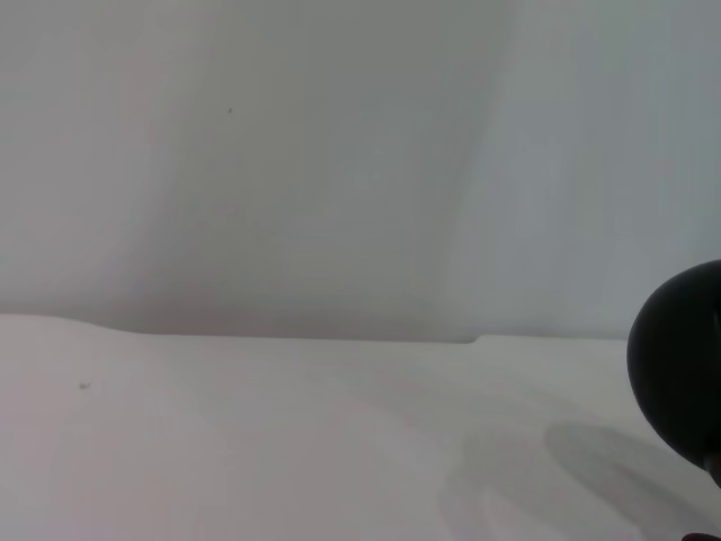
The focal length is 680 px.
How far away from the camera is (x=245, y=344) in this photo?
480 mm

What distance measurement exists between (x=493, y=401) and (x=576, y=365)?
0.186m

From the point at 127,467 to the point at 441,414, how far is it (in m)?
0.213

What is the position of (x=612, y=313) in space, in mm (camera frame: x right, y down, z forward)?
(292, 46, 779)

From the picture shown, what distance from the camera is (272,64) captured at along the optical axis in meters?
0.474

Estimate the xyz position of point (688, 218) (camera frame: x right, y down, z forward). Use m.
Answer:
(0.380, -0.063, 0.785)

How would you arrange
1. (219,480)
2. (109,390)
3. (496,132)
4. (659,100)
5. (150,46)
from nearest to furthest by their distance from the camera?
1. (219,480)
2. (109,390)
3. (150,46)
4. (496,132)
5. (659,100)

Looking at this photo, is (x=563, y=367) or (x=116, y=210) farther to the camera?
(x=563, y=367)

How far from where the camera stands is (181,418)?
354 millimetres

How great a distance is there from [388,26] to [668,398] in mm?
330

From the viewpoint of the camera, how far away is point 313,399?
0.418 metres

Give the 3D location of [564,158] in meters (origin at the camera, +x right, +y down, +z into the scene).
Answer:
(0.200, -0.109, 0.651)

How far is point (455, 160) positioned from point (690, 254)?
388mm

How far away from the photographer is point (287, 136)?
49.9 cm

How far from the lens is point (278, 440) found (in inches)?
14.11

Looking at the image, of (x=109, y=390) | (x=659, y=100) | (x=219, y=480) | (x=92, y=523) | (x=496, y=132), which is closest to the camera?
(x=92, y=523)

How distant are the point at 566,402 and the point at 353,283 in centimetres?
19.3

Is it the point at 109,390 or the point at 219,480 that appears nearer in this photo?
the point at 219,480

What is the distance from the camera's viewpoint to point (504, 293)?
2.220 feet

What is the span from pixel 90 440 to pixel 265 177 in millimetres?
244

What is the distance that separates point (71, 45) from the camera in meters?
0.411

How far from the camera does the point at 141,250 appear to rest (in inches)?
18.62

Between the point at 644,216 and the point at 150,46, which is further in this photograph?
the point at 644,216
